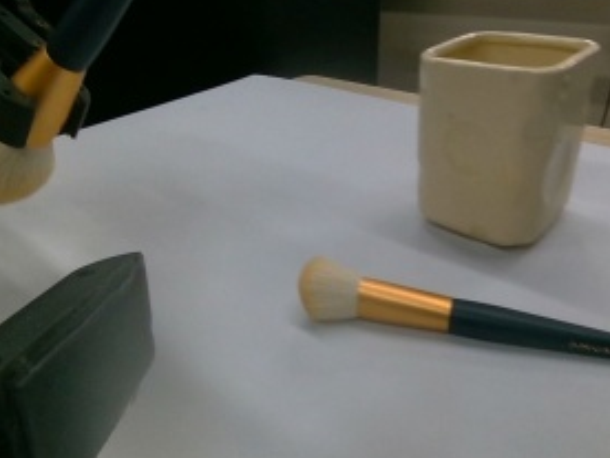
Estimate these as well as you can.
**Question:** Estimate the distance between the camera and pixel <535, 379>. (in cm) Digits only.
**Answer:** 20.2

**Question:** Give the depth of pixel <414, 58> relative to the camera. (in cm) Digits only.
**Answer:** 165.1

**Question:** Give me the direct distance from pixel <414, 58> to pixel <60, 198>. (in cm) Digits only.
**Answer:** 148.5

**Question:** From the camera's point of view, which is nearer: pixel <345, 224> or pixel <60, 198>?
**Answer:** pixel <345, 224>

**Question:** What's the range from the camera to pixel <553, 432> in cm? Digits only.
**Answer:** 18.0

**Question:** Checking: how far is pixel <213, 381> from my camera right now in cm? Digits only.
**Answer:** 22.4

**Question:** For this image, determine the depth of pixel <25, 244>. (in cm) Digits only.
**Answer:** 34.8

